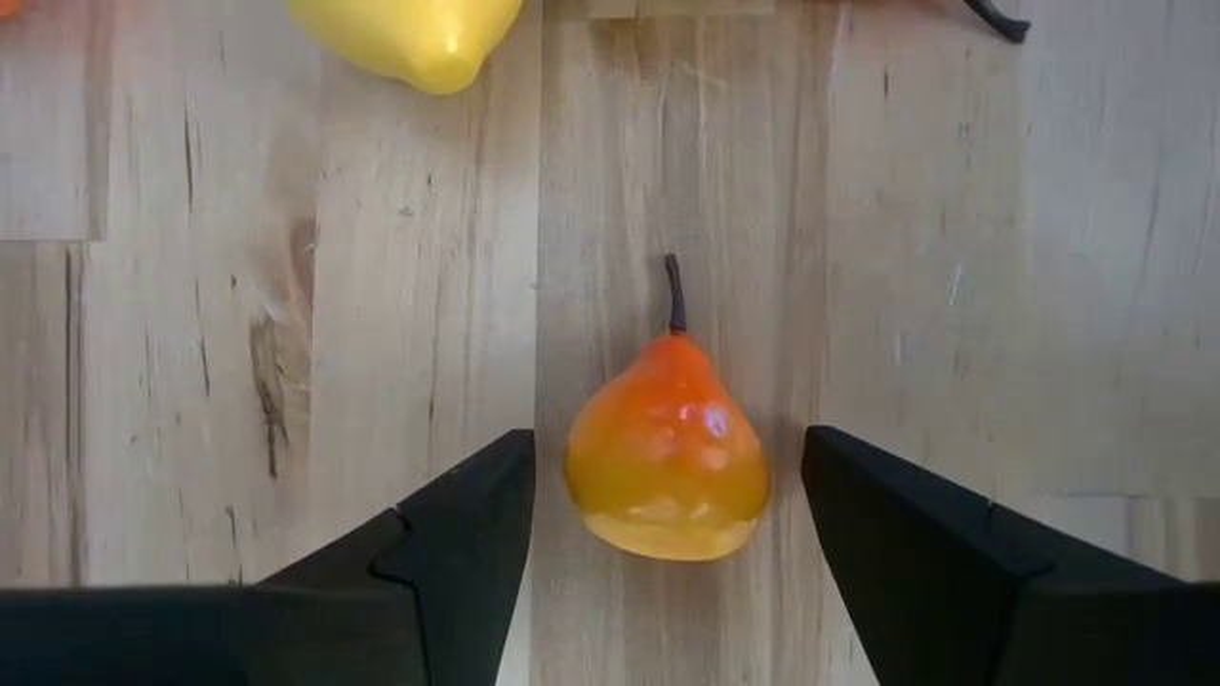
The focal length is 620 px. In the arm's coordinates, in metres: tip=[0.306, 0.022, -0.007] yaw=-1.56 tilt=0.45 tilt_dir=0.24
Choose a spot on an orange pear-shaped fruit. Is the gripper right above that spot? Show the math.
Orange pear-shaped fruit: pixel (668, 458)
Spot straight below the gripper: (682, 446)
Error right in the picture ≈ -0.002 m
Error up in the picture ≈ 0.000 m
Picture right, in the arm's axes = (cos(yaw), sin(yaw)) = (cos(-1.56), sin(-1.56)) = (0.011, -1.000)
Picture up, in the arm's axes = (-sin(yaw), cos(yaw)) = (1.000, 0.011)
Move = error right × picture right + error up × picture up = -0.002 × (0.011, -1.000) + 0.000 × (1.000, 0.011) = (0.000, 0.002) m
Target = tip + move = (0.306, 0.022) + (0.000, 0.002) = (0.306, 0.024) m
Distance to move = √(0.000² + 0.002²) = 0.002 m
Lined up (within 0.02 m)? 0.002 < 0.02, so yes
